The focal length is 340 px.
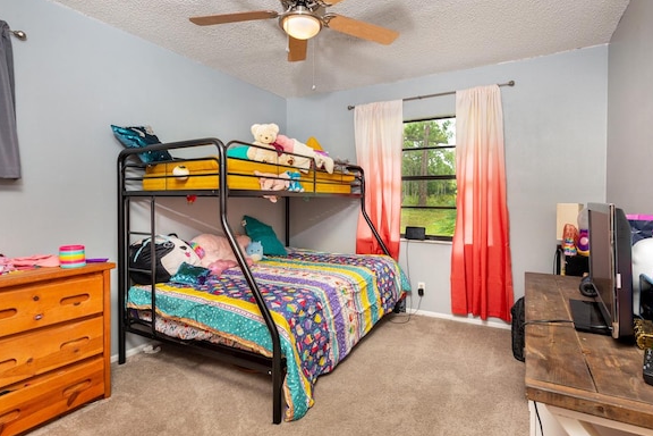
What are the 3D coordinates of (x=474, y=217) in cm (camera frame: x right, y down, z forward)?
(133, -1, 303)

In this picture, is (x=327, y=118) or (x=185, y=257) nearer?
(x=185, y=257)

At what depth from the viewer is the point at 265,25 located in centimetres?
242

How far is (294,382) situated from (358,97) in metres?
2.91

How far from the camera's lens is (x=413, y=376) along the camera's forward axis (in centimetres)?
216

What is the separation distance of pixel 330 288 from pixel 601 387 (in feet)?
5.17

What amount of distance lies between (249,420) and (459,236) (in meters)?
2.26

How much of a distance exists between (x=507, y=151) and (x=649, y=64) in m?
1.26

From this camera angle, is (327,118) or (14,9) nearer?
(14,9)

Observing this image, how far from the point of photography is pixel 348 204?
379cm

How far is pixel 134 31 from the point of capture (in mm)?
2511

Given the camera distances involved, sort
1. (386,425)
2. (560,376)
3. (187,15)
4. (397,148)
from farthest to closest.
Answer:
(397,148), (187,15), (386,425), (560,376)

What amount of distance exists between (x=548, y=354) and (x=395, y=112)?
2.84 meters

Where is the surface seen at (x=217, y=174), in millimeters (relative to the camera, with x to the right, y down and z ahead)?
(-652, -262, 2080)

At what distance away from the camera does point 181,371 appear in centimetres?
228

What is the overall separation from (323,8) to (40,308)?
2.05 metres

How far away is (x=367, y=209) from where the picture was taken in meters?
3.57

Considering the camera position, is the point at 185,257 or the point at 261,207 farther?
the point at 261,207

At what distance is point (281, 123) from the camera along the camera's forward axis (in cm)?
407

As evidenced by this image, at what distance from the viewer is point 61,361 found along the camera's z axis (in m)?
1.76

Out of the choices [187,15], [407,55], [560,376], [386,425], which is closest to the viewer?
[560,376]

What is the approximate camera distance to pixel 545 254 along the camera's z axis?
112 inches

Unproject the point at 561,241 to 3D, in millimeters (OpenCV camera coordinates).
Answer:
(1620, 159, 2303)
